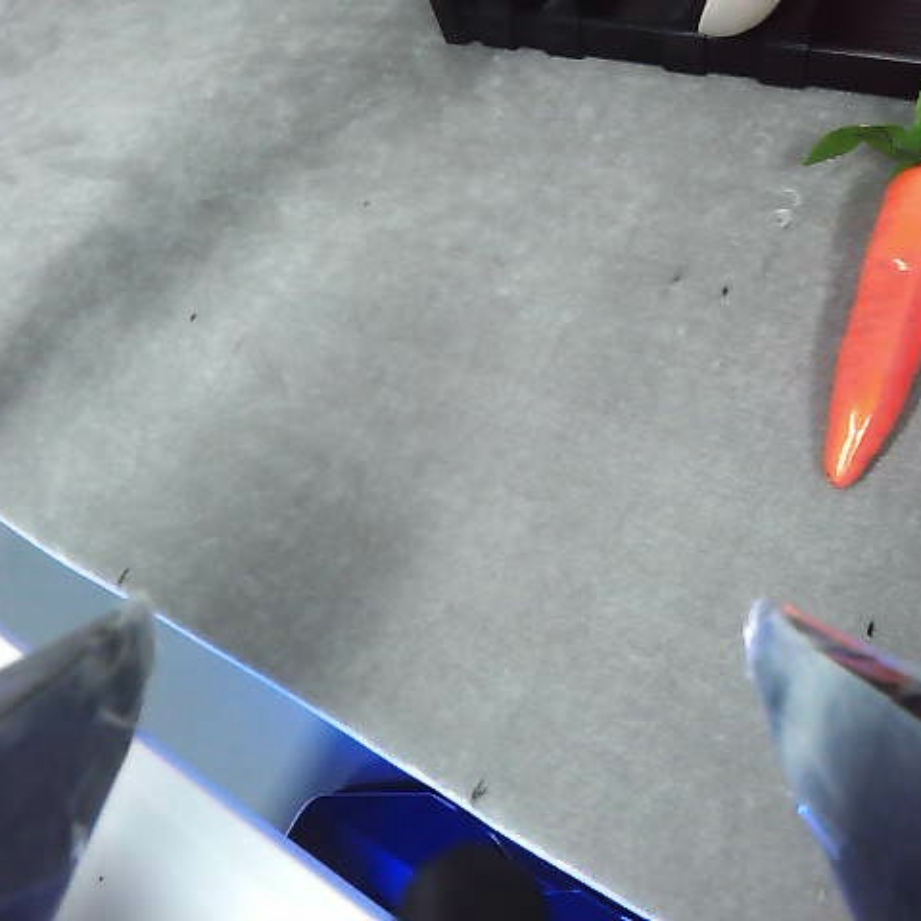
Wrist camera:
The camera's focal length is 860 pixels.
To be in line with the carrot at (898,319), the fingertips should slide 173 millimeters to the right.
Along the gripper's pointing direction, the carrot at (898,319) lies ahead of the fingertips by 222 millimeters.
